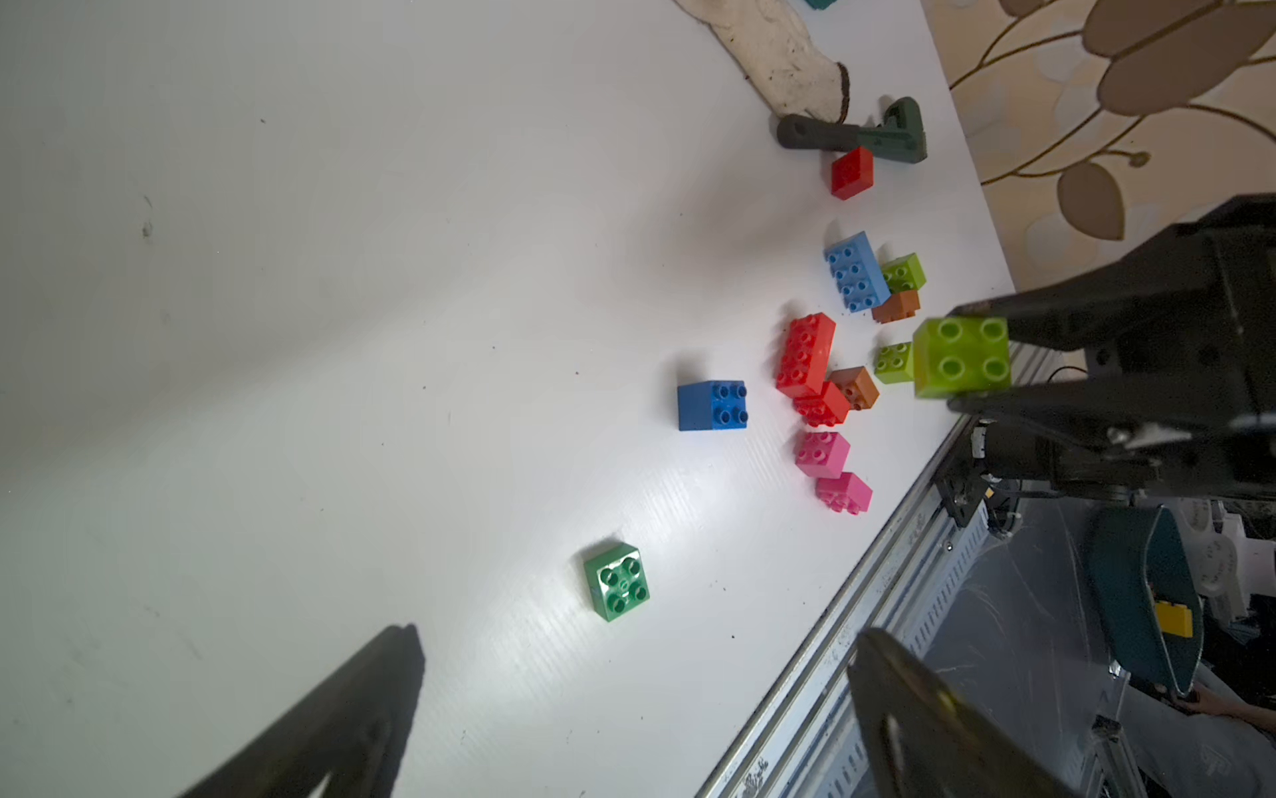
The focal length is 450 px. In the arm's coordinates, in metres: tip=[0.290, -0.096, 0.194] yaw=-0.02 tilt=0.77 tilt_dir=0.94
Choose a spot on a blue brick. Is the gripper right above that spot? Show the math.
Blue brick: at (711, 403)
Spot straight below the gripper: (479, 534)
Offset right in the image ≈ 0.139 m
Offset up in the image ≈ 0.075 m
Image right, in the arm's axes = (cos(yaw), sin(yaw)) = (cos(-0.02), sin(-0.02)) = (1.000, -0.020)
Image up, in the arm's axes = (-sin(yaw), cos(yaw)) = (0.020, 1.000)
Move = offset right × image right + offset up × image up = 0.139 × (1.000, -0.020) + 0.075 × (0.020, 1.000) = (0.141, 0.072) m
New position = tip + move = (0.290, -0.096) + (0.141, 0.072) = (0.431, -0.024) m
Distance to move = √(0.141² + 0.072²) = 0.158 m
Lined up (within 0.02 m)? 0.158 ≥ 0.02, so no
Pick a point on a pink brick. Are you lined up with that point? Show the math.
Pink brick: at (821, 455)
Spot straight below the gripper: (479, 534)
Offset right in the image ≈ 0.261 m
Offset up in the image ≈ 0.043 m
Image right, in the arm's axes = (cos(yaw), sin(yaw)) = (cos(-0.02), sin(-0.02)) = (1.000, -0.020)
Image up, in the arm's axes = (-sin(yaw), cos(yaw)) = (0.020, 1.000)
Move = offset right × image right + offset up × image up = 0.261 × (1.000, -0.020) + 0.043 × (0.020, 1.000) = (0.262, 0.038) m
New position = tip + move = (0.290, -0.096) + (0.262, 0.038) = (0.552, -0.058) m
Distance to move = √(0.262² + 0.038²) = 0.265 m
Lined up (within 0.02 m)? 0.265 ≥ 0.02, so no
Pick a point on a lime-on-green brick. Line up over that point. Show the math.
Lime-on-green brick: at (959, 347)
Spot straight below the gripper: (479, 534)
Offset right in the image ≈ 0.181 m
Offset up in the image ≈ 0.087 m
Image right, in the arm's axes = (cos(yaw), sin(yaw)) = (cos(-0.02), sin(-0.02)) = (1.000, -0.020)
Image up, in the arm's axes = (-sin(yaw), cos(yaw)) = (0.020, 1.000)
Move = offset right × image right + offset up × image up = 0.181 × (1.000, -0.020) + 0.087 × (0.020, 1.000) = (0.183, 0.083) m
New position = tip + move = (0.290, -0.096) + (0.183, 0.083) = (0.473, -0.013) m
Distance to move = √(0.183² + 0.083²) = 0.201 m
Lined up before the move (within 0.02 m)? 0.201 ≥ 0.02, so no
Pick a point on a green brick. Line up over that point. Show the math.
Green brick: at (892, 370)
Spot straight below the gripper: (479, 534)
Offset right in the image ≈ 0.378 m
Offset up in the image ≈ 0.122 m
Image right, in the arm's axes = (cos(yaw), sin(yaw)) = (cos(-0.02), sin(-0.02)) = (1.000, -0.020)
Image up, in the arm's axes = (-sin(yaw), cos(yaw)) = (0.020, 1.000)
Move = offset right × image right + offset up × image up = 0.378 × (1.000, -0.020) + 0.122 × (0.020, 1.000) = (0.380, 0.114) m
New position = tip + move = (0.290, -0.096) + (0.380, 0.114) = (0.670, 0.018) m
Distance to move = √(0.380² + 0.114²) = 0.397 m
Lined up before the move (within 0.02 m)? 0.397 ≥ 0.02, so no
